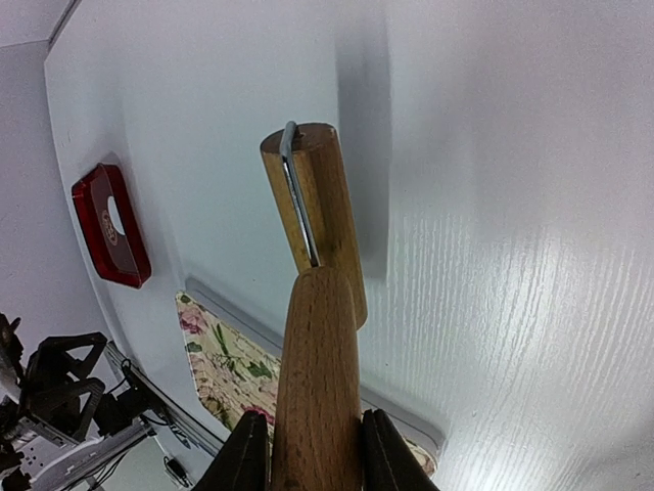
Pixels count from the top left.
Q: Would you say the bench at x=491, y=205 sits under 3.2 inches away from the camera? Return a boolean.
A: false
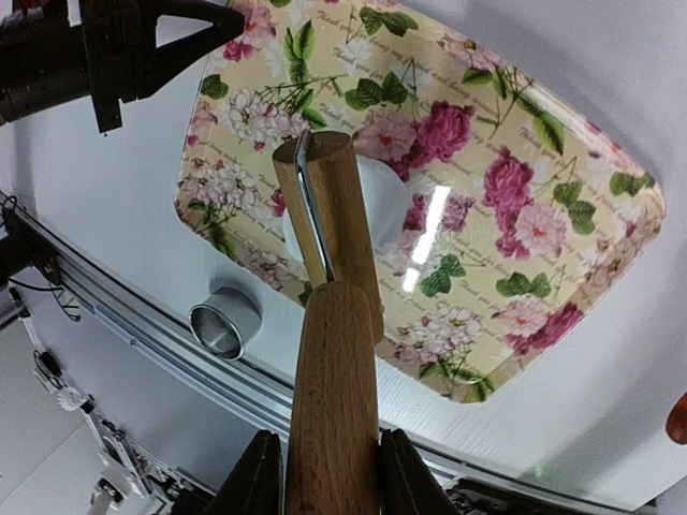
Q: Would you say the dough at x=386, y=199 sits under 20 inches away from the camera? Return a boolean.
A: true
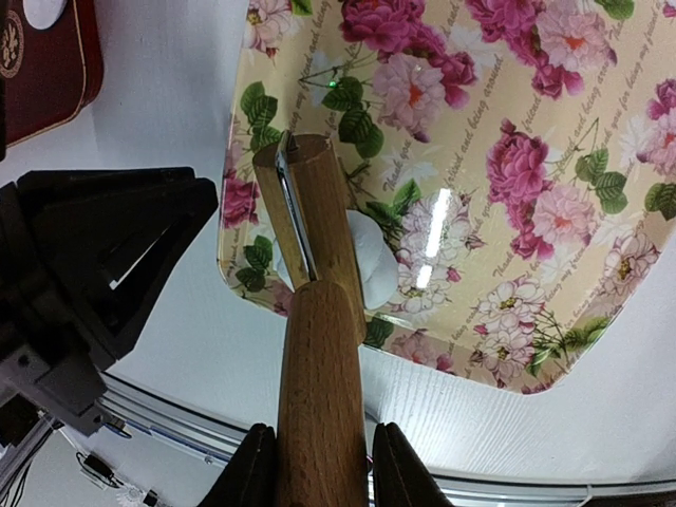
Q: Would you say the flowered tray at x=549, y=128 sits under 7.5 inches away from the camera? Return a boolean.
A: true
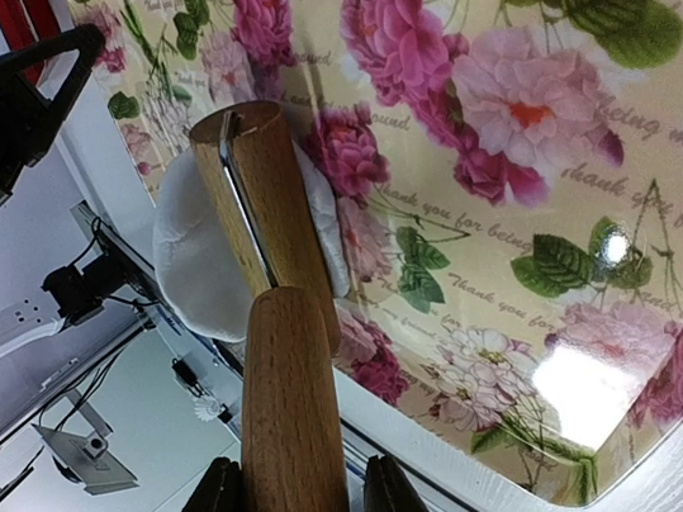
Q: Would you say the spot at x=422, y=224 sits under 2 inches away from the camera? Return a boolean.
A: false
